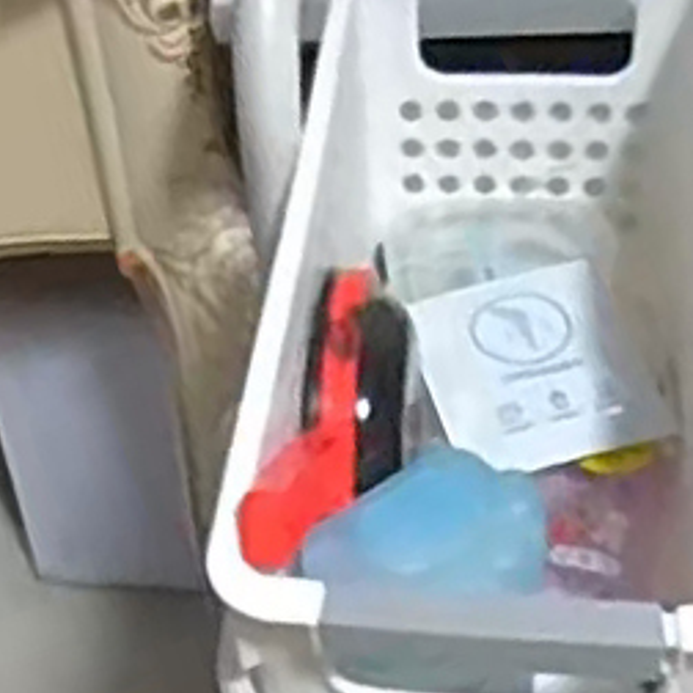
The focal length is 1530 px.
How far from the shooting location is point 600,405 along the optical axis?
0.484 metres

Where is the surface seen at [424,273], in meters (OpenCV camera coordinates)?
(0.028, -0.026, 0.553)

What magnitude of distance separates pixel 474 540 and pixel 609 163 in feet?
0.706

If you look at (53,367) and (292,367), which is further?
(53,367)

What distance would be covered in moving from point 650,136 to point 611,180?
0.84 inches

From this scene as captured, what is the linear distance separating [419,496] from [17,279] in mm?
759

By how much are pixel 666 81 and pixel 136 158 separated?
0.362 meters

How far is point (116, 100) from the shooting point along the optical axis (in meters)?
0.795

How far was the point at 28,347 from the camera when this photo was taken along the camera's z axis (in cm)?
113.8

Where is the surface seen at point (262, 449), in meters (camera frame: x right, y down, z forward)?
(-0.020, 0.025, 0.366)

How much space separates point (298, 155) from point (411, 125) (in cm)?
12.0

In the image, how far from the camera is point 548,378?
0.496m

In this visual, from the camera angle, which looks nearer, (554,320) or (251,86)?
(251,86)

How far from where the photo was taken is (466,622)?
0.332 meters

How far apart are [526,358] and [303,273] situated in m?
0.113

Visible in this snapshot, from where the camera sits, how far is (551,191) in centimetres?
56.8

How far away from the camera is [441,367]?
1.663ft

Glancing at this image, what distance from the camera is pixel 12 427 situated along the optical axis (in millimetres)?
1180

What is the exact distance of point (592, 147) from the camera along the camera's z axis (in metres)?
0.556

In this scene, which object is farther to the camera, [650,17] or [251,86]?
[650,17]

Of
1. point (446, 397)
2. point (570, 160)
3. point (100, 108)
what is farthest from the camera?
point (100, 108)

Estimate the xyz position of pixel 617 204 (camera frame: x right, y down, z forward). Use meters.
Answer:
(0.101, -0.053, 0.575)

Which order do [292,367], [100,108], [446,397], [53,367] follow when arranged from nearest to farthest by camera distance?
[292,367] → [446,397] → [100,108] → [53,367]
